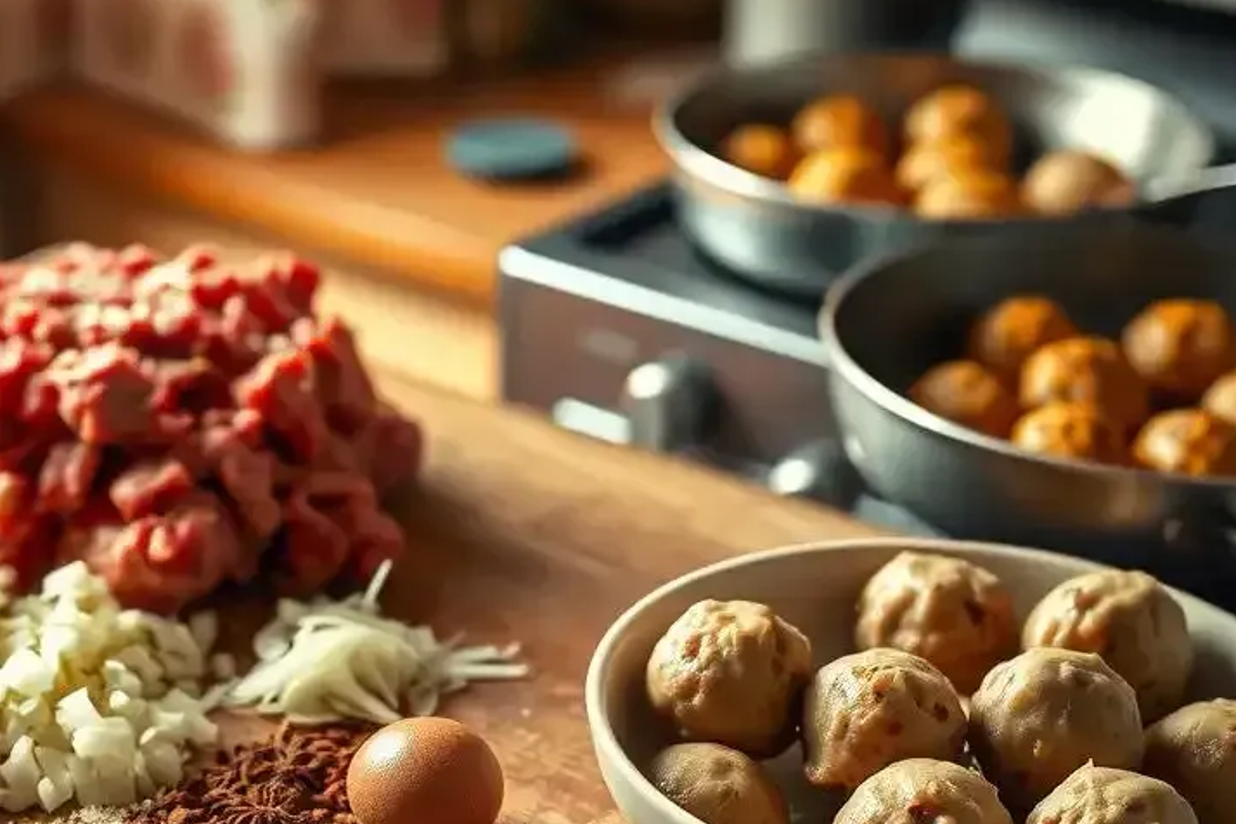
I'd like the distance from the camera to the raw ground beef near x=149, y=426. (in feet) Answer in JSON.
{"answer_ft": 4.5}
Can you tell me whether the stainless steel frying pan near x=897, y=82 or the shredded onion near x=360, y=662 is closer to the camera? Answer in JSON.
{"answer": "shredded onion"}
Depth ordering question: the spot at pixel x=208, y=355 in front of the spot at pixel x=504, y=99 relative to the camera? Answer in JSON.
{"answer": true}
